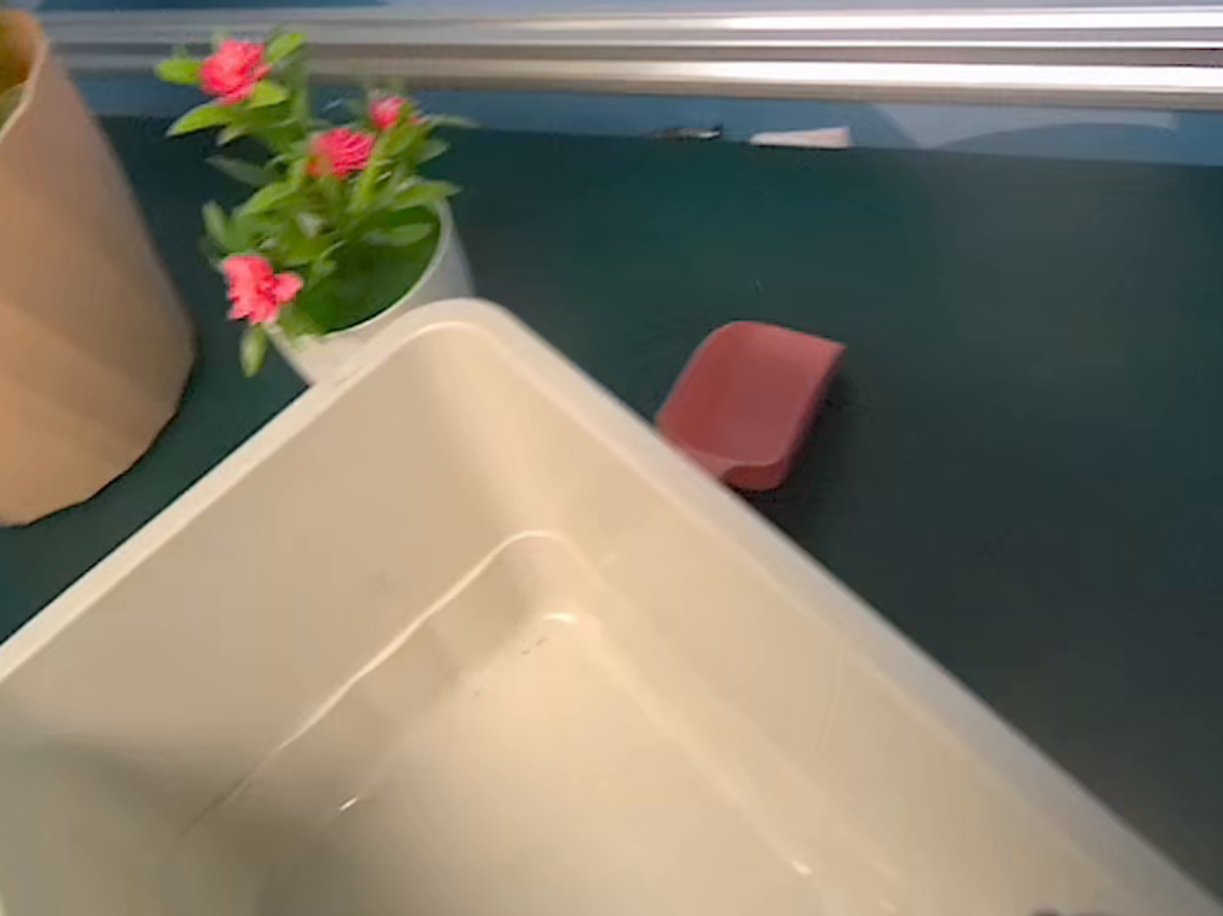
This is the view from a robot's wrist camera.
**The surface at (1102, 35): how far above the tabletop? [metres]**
0.09 m

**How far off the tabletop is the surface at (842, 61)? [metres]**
0.07 m

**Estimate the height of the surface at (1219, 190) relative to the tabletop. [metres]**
0.00 m

